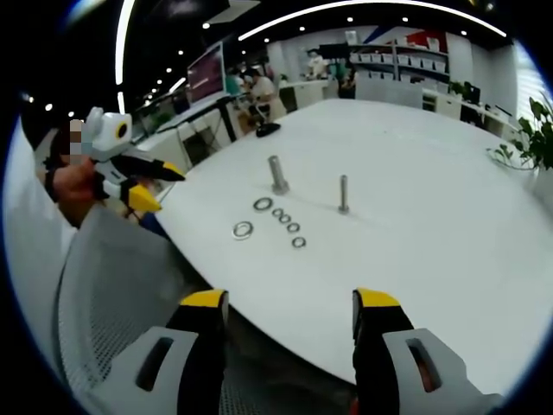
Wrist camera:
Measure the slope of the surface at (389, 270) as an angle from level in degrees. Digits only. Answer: 0
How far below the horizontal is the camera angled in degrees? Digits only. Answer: 39
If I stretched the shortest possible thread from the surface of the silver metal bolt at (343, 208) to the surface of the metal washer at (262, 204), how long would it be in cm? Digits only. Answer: 12
